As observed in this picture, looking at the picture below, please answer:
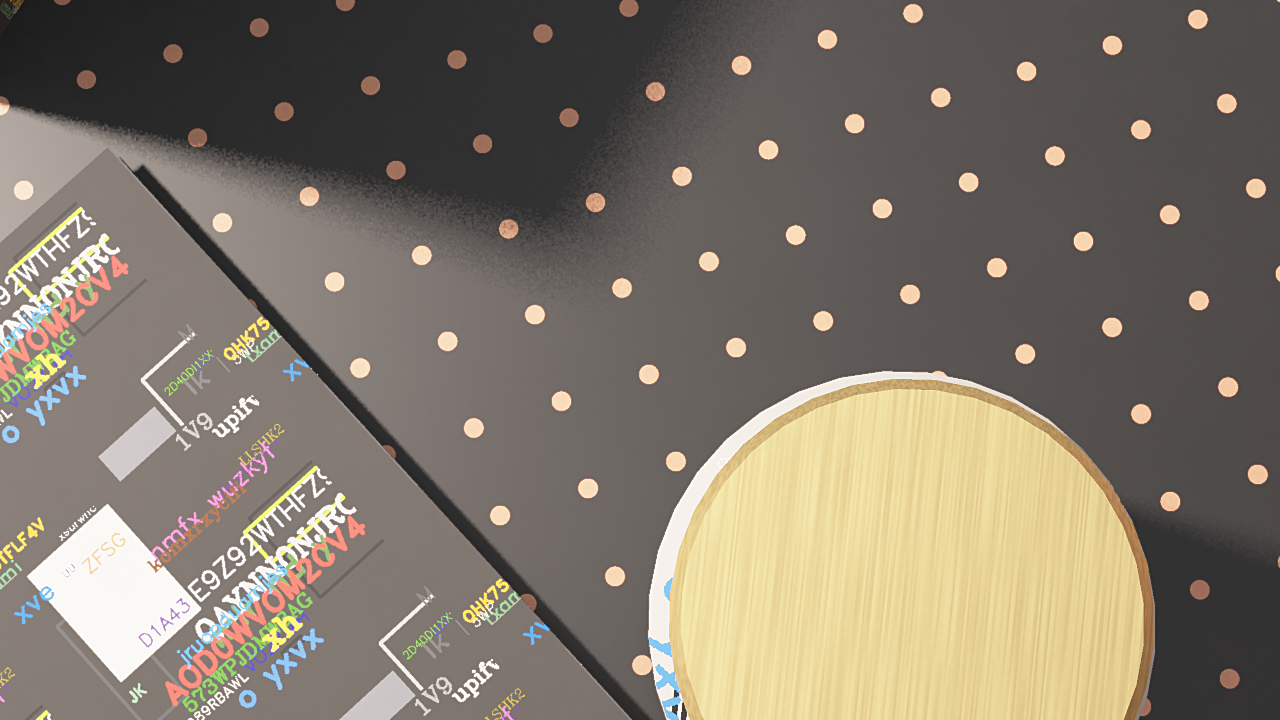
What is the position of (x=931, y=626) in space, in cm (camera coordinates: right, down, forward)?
(4.9, 4.4, 45.4)

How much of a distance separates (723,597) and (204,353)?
6.47 inches

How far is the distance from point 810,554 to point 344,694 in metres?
0.146

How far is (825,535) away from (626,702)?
0.130 m

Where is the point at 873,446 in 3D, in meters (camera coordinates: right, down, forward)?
(0.039, 0.015, 0.458)

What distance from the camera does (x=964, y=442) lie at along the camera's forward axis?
1.502ft

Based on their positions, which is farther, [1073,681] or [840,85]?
[840,85]

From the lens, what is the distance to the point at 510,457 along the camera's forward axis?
58.1 centimetres

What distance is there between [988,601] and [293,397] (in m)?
0.179

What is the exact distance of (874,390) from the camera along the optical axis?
460 millimetres

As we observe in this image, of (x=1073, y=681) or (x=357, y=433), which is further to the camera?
(x=357, y=433)

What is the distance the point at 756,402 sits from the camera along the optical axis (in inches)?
22.93

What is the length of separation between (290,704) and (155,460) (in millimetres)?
59

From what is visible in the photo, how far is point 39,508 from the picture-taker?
0.570 m

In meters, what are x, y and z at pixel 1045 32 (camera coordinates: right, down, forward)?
(0.088, -0.071, 0.592)

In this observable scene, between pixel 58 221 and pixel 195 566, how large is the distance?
79 mm

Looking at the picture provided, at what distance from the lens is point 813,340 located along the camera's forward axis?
0.584 metres

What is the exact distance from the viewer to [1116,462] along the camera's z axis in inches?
22.84

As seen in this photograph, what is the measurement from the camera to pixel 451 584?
567 millimetres

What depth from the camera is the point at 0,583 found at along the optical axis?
56.8 centimetres
